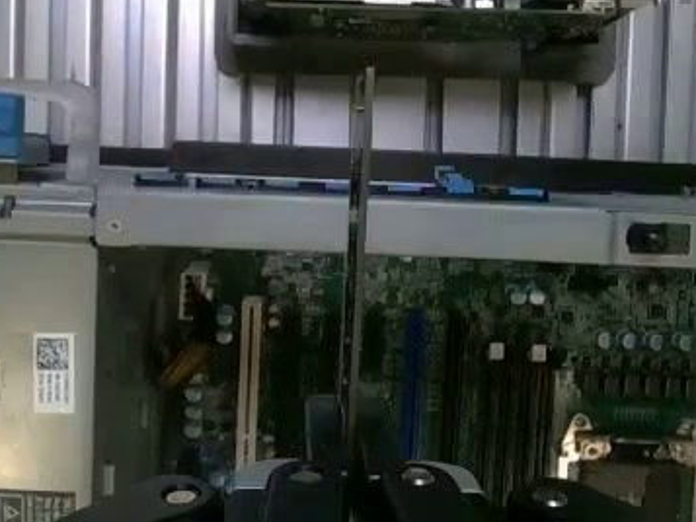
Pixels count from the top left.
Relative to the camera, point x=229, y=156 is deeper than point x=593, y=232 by 14.0 centimetres.
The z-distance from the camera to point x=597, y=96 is 40.8 centimetres.
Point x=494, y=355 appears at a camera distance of 38.6 centimetres.
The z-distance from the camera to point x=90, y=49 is 38.1 centimetres.
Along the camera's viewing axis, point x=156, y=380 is 36.1 centimetres out.
